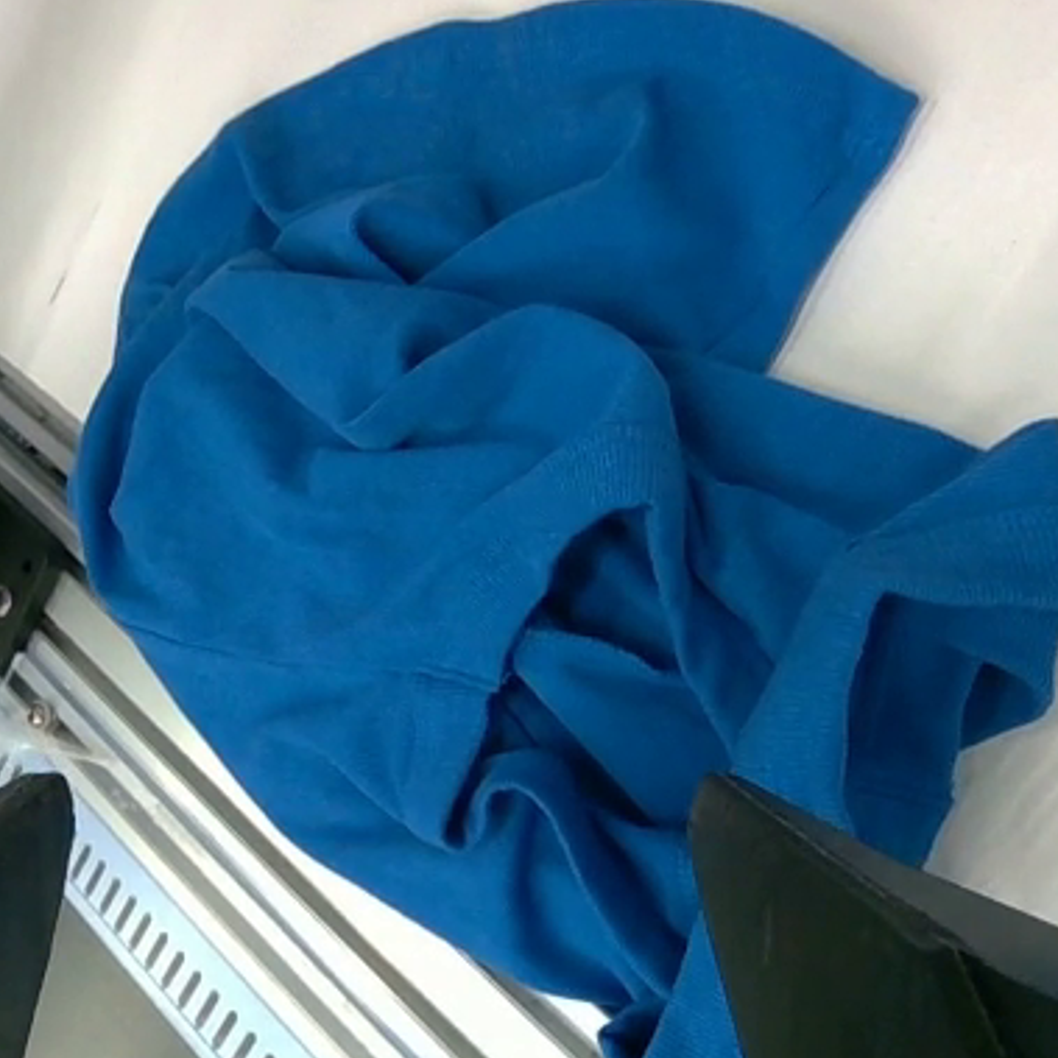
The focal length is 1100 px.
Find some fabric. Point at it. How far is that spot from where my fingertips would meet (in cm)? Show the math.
Where the fingertips would meet: at (377, 797), depth ~ 14.9 cm
Fabric: at (464, 517), depth ~ 31.7 cm
Forward = object depth - fingertip depth = 31.7 - 14.9 = 16.8 cm
Right of the fingertips ~ 2.3 cm
Down from the fingertips ~ -5.9 cm
Straight-line distance = sqrt(forward**2 + right**2 + down**2) = sqrt(16.8**2 + 2.3**2 + (-5.9)**2) = 18.0 cm
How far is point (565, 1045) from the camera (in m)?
0.334
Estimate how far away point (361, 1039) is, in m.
0.373
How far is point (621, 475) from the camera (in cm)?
27.1
